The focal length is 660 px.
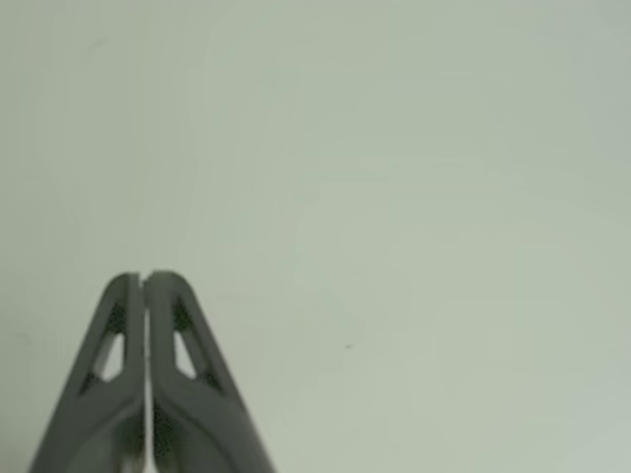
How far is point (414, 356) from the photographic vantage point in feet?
2.817

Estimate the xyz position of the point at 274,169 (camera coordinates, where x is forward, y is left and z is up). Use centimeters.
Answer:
(70.1, 4.2, 6.9)

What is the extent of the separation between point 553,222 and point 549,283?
3.14 inches

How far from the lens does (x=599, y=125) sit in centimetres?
72.2

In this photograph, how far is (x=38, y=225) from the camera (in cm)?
69.3

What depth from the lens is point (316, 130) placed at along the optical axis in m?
0.684

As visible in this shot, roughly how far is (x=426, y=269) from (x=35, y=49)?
48.1 cm

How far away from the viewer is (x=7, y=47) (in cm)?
58.7

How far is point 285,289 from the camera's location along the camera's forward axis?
2.568 feet

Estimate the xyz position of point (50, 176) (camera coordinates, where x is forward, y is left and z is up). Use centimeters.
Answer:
(66.5, 27.7, 6.5)

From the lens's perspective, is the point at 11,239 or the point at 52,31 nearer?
the point at 52,31

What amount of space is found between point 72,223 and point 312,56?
0.309 metres

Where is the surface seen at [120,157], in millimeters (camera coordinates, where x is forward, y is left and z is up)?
(666, 198, 83)

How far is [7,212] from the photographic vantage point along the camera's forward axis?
0.680 m

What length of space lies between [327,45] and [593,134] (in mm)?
277

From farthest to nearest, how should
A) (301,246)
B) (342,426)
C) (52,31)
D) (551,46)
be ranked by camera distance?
(342,426)
(301,246)
(551,46)
(52,31)

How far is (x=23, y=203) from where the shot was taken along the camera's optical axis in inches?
26.68

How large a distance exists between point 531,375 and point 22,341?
0.628 m

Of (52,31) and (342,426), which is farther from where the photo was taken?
(342,426)

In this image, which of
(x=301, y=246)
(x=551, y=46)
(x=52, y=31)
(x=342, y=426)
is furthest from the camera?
(x=342, y=426)

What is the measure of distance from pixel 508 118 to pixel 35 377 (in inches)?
24.70

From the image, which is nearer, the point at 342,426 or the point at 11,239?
the point at 11,239

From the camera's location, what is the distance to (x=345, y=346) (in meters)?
0.840
